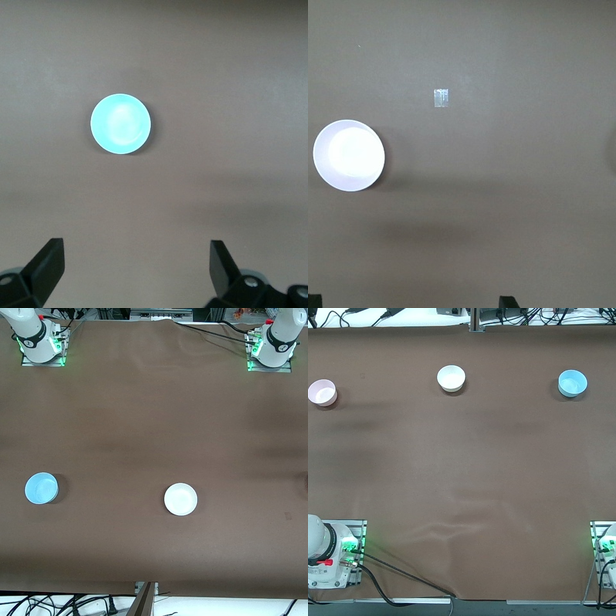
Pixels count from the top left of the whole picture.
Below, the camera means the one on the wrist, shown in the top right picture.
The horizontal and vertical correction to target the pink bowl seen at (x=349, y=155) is 14 cm to the left and 9 cm up.
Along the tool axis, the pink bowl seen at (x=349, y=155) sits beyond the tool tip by 39 cm.
